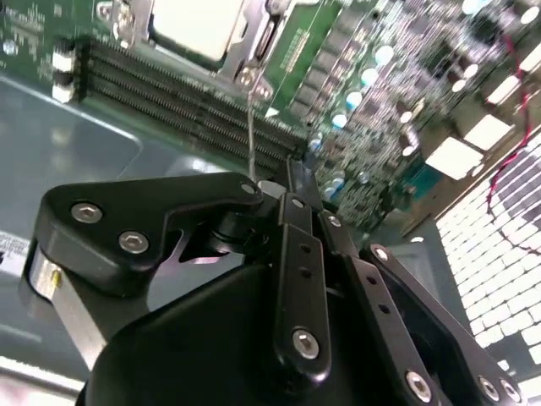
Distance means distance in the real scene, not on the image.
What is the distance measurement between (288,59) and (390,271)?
12.5 cm

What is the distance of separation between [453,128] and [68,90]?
21.5 cm

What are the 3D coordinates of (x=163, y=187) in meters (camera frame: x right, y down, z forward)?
(-0.029, -0.004, 0.091)

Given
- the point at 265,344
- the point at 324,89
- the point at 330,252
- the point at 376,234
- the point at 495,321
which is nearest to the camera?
the point at 265,344

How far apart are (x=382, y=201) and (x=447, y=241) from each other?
55mm

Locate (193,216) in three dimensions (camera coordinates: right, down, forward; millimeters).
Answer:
(-21, 4, 93)

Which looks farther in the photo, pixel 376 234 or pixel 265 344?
pixel 376 234

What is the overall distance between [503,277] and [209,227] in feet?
0.394

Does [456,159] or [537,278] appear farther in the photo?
[456,159]

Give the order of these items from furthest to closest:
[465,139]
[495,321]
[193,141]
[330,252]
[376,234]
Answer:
1. [376,234]
2. [193,141]
3. [465,139]
4. [495,321]
5. [330,252]

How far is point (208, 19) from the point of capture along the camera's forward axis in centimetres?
16.5

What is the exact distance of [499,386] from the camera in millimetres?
79

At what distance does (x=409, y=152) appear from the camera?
0.629 feet

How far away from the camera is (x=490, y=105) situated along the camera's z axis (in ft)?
0.535

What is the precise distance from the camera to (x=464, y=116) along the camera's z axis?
171mm

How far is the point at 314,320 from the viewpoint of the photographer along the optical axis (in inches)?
2.68

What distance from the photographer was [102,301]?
0.068 metres

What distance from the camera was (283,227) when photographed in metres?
0.096

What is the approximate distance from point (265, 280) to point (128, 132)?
6.85 inches

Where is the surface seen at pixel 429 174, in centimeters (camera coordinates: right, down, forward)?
(9.7, -1.6, 20.1)

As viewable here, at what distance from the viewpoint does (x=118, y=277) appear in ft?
0.218

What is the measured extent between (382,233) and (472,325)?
0.099 metres

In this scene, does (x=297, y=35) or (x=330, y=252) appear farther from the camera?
(x=297, y=35)
